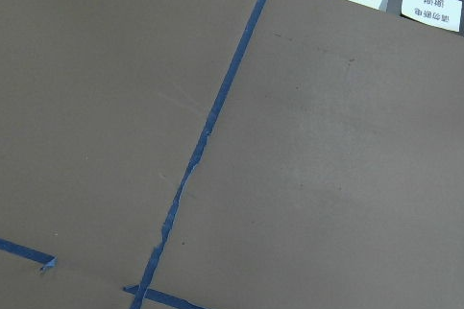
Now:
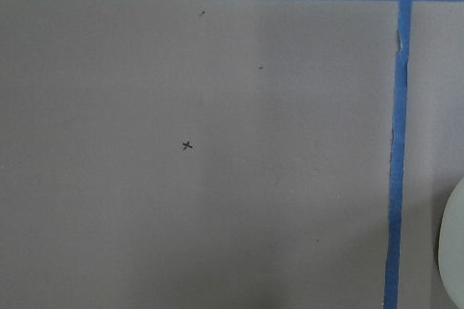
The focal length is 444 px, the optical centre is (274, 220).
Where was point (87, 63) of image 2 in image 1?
out of view
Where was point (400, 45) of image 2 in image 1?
out of view
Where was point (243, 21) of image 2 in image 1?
out of view
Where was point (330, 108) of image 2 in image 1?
out of view
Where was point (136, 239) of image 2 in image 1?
out of view
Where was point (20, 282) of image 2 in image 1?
out of view
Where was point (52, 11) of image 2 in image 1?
out of view
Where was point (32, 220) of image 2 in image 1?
out of view
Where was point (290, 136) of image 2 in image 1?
out of view
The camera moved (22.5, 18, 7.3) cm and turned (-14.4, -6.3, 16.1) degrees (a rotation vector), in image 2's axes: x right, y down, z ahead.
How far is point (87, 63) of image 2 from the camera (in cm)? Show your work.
In image 1: out of view, so can't triangulate
Estimated depth ≈ 36.4 cm
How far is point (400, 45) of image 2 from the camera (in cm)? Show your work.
In image 1: out of view, so can't triangulate
Estimated depth ≈ 34.7 cm
